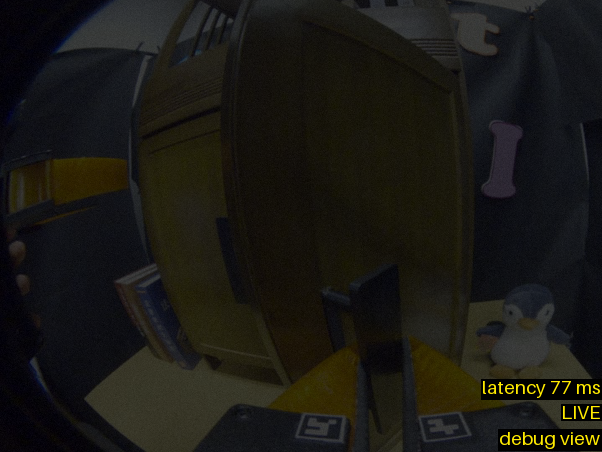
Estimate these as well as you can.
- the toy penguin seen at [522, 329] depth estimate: 0.319m
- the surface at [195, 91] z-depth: 0.357m
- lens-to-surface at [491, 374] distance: 0.376m
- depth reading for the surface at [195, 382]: 0.528m
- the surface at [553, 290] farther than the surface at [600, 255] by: 0.228m
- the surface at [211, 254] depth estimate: 0.428m
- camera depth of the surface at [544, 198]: 0.656m
